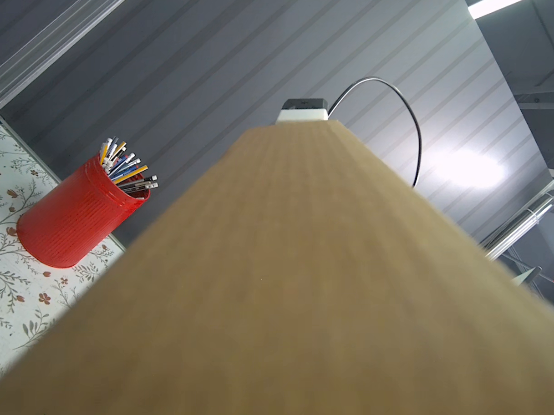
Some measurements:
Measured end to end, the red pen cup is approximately 0.15 m.
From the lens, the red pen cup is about 0.44 m away.
